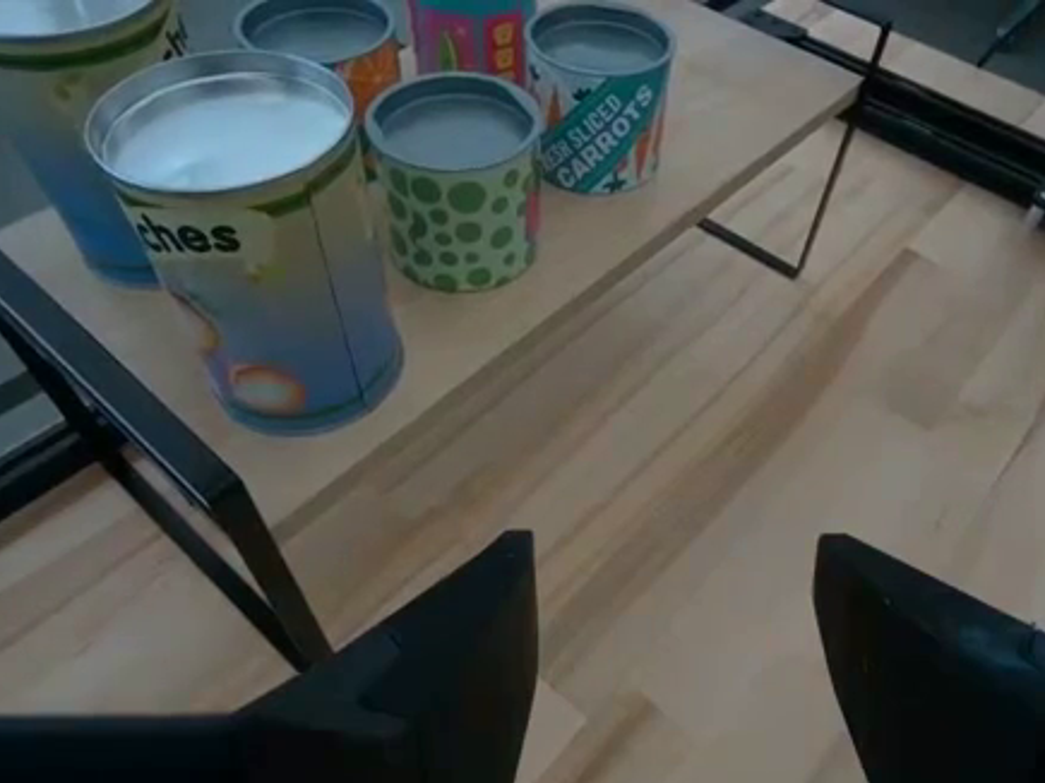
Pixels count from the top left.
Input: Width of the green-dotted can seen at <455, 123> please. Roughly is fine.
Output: 5 cm
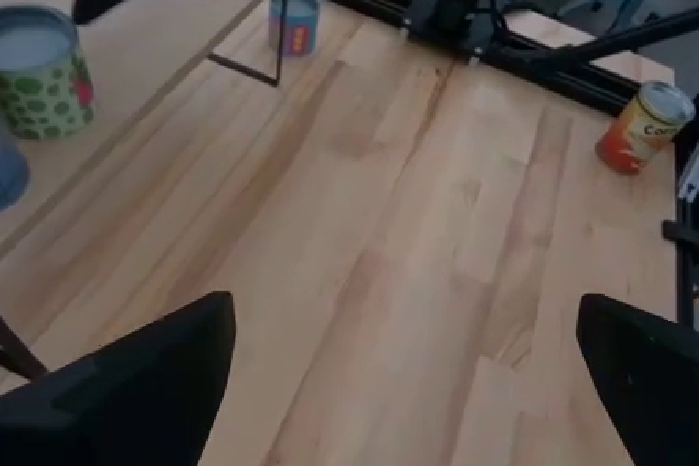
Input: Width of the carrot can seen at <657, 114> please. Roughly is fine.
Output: 6 cm
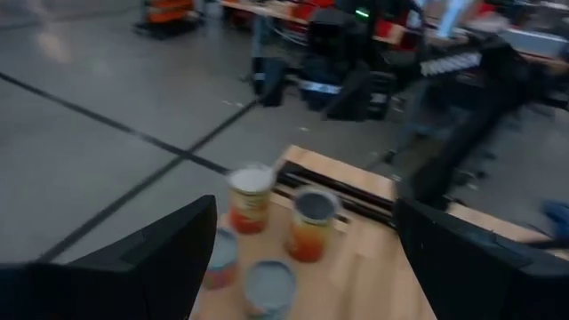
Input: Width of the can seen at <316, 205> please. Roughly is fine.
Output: 5 cm
